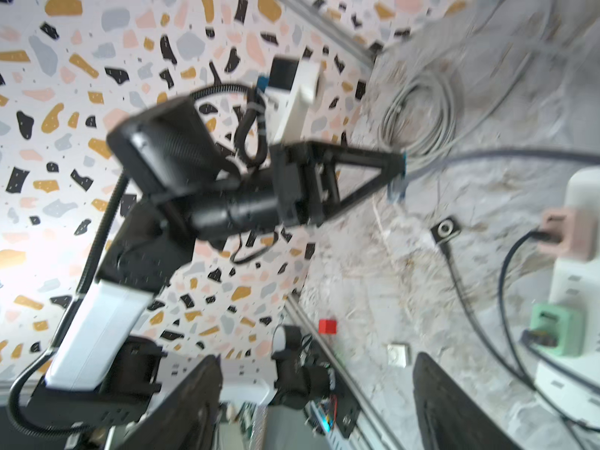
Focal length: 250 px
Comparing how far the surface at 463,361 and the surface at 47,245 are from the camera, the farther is the surface at 47,245.
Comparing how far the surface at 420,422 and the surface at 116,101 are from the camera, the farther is the surface at 116,101.
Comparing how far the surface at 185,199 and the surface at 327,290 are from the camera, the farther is the surface at 327,290.
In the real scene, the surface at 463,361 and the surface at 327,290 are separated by 348 millimeters, point to point.
